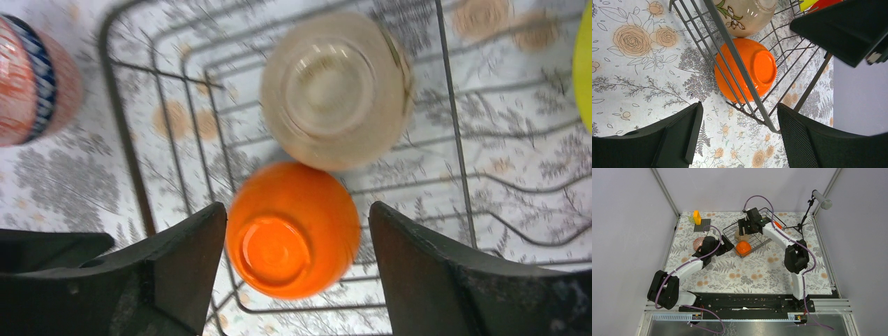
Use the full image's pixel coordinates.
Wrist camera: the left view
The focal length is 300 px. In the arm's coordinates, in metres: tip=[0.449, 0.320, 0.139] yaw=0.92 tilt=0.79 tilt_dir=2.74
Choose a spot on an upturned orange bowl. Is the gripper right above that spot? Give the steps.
Upturned orange bowl: pixel (289, 231)
Spot straight below the gripper: (327, 180)
Gap right in the picture ≈ -0.020 m
Gap up in the picture ≈ -0.029 m
Picture right, in the arm's axes = (cos(yaw), sin(yaw)) = (cos(0.92), sin(0.92)) = (0.606, 0.796)
Picture up, in the arm's axes = (-sin(yaw), cos(yaw)) = (-0.796, 0.606)
Move = gap right × picture right + gap up × picture up = -0.020 × (0.606, 0.796) + (-0.029) × (-0.796, 0.606) = (0.011, -0.033) m
Target = tip + move = (0.449, 0.320) + (0.011, -0.033) = (0.460, 0.287) m
Distance to move = √(0.011² + (-0.033)²) = 0.035 m
Lined up (within 0.02 m)? 0.035 ≥ 0.02, so no
